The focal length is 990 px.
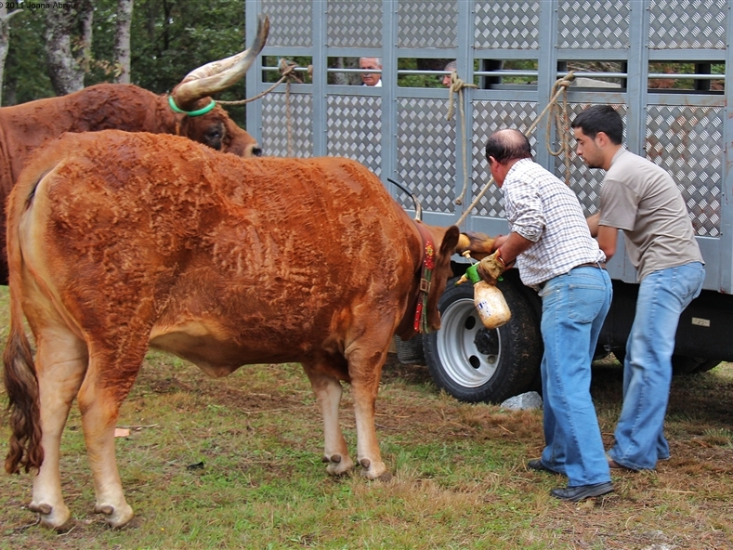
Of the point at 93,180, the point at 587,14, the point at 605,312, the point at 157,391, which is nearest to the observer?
the point at 93,180

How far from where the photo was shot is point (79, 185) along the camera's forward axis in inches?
176

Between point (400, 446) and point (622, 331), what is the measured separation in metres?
1.71

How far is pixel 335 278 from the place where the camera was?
5.24m

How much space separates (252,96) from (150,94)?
6.07 ft

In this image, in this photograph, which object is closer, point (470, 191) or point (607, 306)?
point (607, 306)

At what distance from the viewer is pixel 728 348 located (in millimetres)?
6083

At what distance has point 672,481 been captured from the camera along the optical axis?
5.38 metres

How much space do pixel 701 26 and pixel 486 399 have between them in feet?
9.57

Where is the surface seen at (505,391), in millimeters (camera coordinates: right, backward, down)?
(989, -7036, 827)

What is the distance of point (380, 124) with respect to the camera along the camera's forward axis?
7.57 metres

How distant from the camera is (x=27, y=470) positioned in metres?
4.66

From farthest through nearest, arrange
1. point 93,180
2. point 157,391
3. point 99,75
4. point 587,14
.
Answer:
point 99,75
point 157,391
point 587,14
point 93,180

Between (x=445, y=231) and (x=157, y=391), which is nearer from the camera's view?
(x=445, y=231)

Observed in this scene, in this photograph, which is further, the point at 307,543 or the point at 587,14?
the point at 587,14

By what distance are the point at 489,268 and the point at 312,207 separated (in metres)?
0.99

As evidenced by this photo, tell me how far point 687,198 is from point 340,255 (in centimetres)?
223

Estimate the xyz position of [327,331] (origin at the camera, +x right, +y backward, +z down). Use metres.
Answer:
(-0.21, -5.35, 0.30)

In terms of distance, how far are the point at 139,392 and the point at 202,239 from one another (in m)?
3.09

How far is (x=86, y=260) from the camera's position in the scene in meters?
4.45

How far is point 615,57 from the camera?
6251 mm

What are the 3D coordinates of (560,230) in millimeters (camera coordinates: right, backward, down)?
(1005, -5133, -228)

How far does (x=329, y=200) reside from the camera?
532 centimetres
